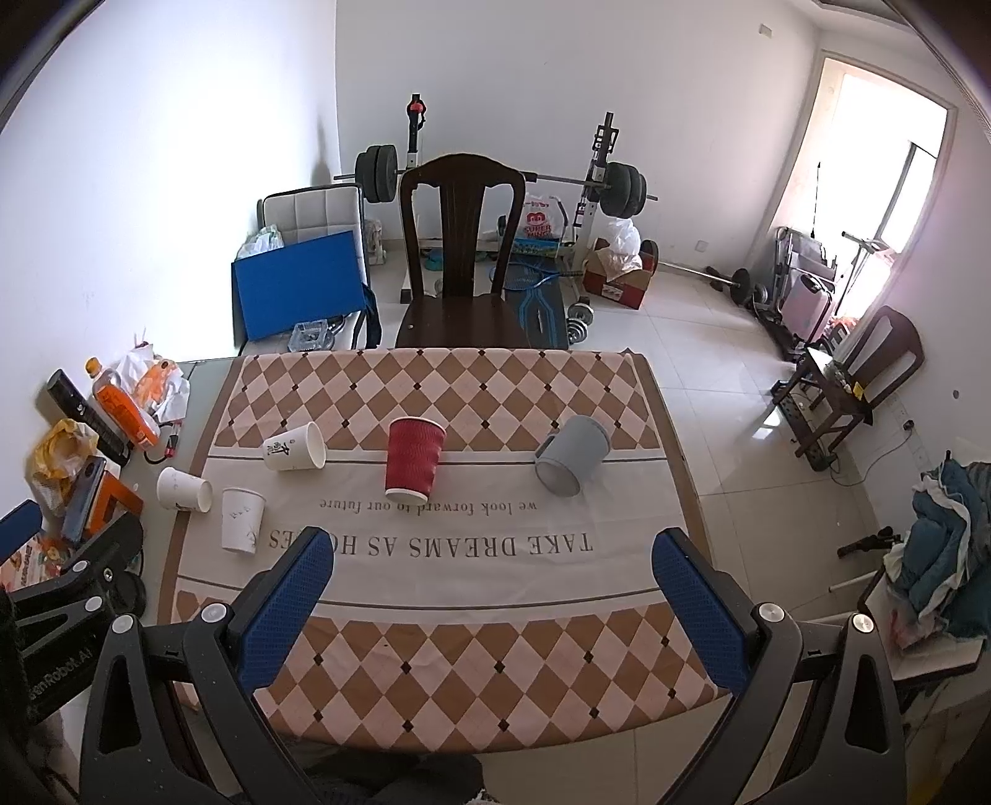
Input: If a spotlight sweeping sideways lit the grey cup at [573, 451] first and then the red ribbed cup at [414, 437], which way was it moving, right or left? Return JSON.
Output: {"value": "left"}
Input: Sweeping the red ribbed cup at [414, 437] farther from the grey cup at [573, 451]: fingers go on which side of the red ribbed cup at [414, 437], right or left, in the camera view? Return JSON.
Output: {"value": "right"}
